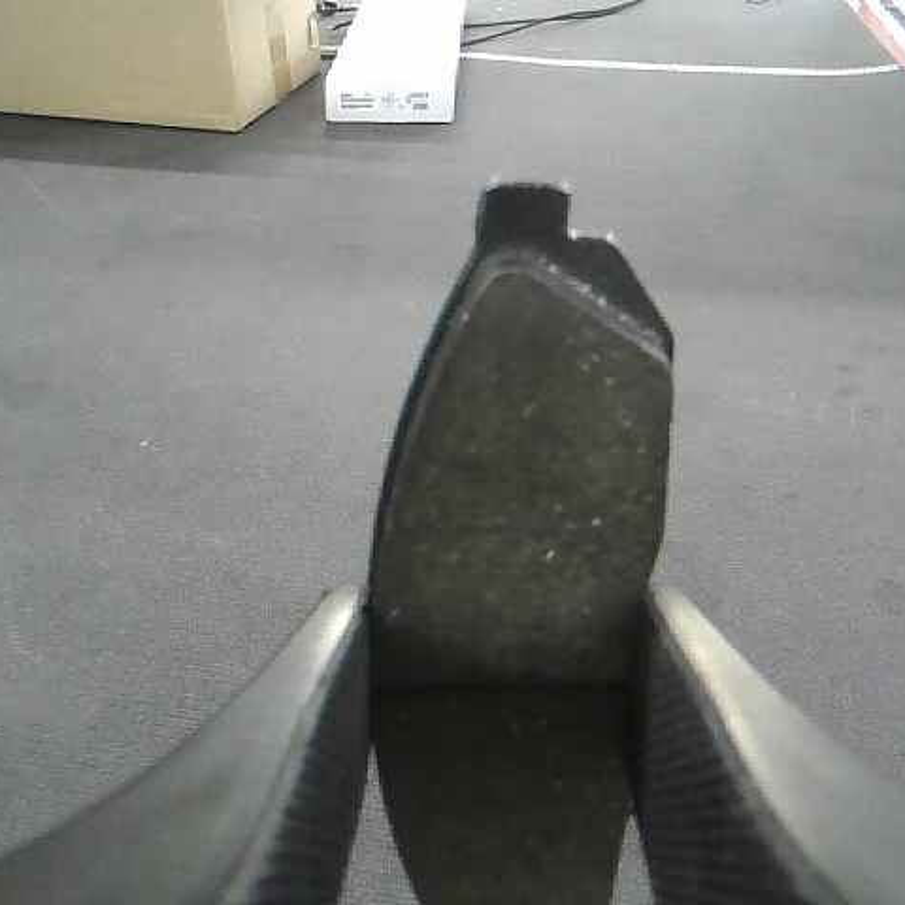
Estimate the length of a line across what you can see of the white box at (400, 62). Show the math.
Real size: about 14.2 cm
Endpoints: (334, 62), (460, 62)
Apparent size = 460 - 334 = 126 px
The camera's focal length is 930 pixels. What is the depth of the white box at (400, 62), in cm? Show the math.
Distance from the camera = focal length * real size / apparent size = 930 * 14.2 / 126 = 104.8 cm
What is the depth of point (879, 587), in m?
0.459
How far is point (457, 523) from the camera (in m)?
0.113
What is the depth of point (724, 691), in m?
0.097
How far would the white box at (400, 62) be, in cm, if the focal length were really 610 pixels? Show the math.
Distance from the camera = focal length * real size / apparent size = 610 * 14.2 / 126 = 68.7 cm
